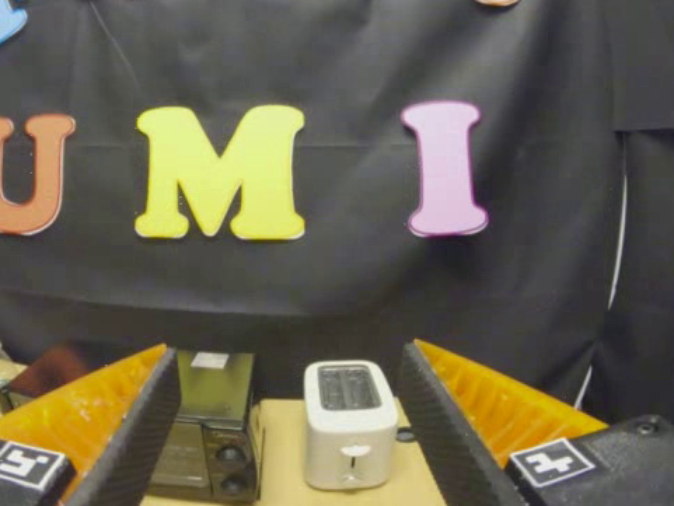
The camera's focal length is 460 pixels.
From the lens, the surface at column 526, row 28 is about 83.5 cm away.
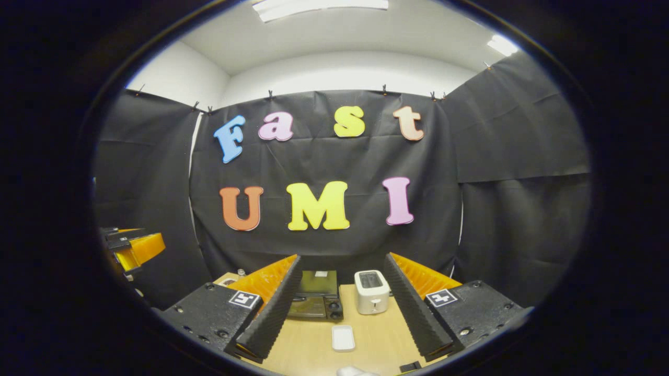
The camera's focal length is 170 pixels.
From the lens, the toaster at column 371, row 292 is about 50.3 cm away.
